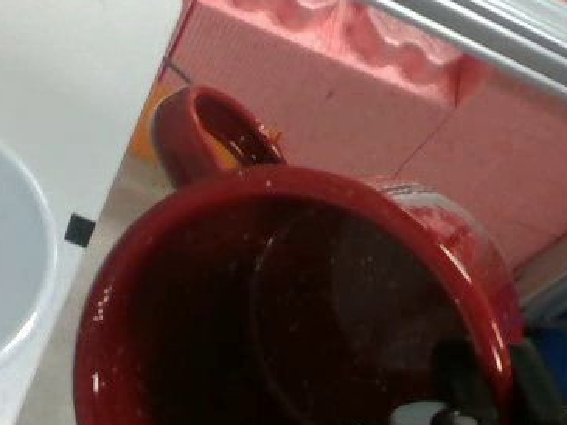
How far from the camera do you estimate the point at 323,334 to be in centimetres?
22.9

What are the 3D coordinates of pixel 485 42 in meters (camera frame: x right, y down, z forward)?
(0.188, -0.159, 0.867)

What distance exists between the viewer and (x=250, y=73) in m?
1.04

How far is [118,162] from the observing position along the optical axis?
0.55m

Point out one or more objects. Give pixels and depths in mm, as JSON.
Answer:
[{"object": "mug", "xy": [292, 345], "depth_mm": 231}]

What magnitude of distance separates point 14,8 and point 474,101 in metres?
0.57

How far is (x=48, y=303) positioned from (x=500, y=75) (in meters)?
0.65

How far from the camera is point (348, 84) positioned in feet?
3.36

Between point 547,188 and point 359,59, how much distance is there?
0.968 ft

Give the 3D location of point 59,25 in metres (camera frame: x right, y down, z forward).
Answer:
(-0.135, -0.114, 0.583)

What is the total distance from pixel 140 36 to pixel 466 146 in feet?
1.87

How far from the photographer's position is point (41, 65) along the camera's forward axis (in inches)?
22.24

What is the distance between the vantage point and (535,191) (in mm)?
1133

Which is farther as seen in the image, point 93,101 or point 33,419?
point 33,419

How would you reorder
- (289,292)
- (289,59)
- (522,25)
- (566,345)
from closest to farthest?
(289,292) < (522,25) < (289,59) < (566,345)

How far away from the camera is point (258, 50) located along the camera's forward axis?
3.295 ft

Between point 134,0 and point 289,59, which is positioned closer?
point 134,0

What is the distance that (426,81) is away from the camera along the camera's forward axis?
1.03 meters
